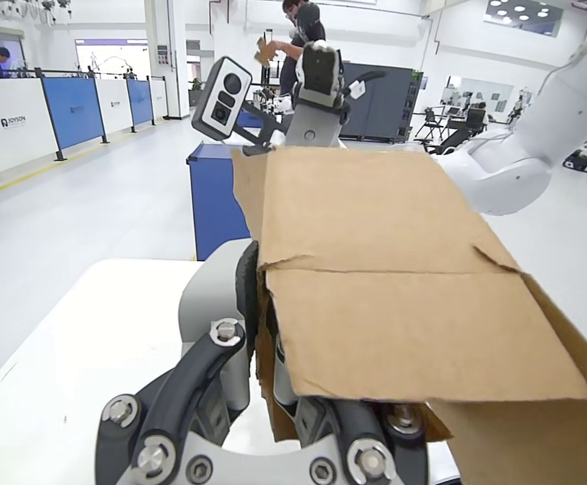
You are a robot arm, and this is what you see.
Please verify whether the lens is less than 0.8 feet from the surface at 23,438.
No.
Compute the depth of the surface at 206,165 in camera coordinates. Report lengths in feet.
I'd estimate 3.3 feet.
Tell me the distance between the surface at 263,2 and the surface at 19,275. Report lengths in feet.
30.4 feet
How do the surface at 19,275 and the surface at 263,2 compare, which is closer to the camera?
The surface at 19,275 sits closer.
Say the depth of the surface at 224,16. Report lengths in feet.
26.3 feet, roughly.
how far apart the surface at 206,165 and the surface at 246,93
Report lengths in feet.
Roughly 2.6 feet.
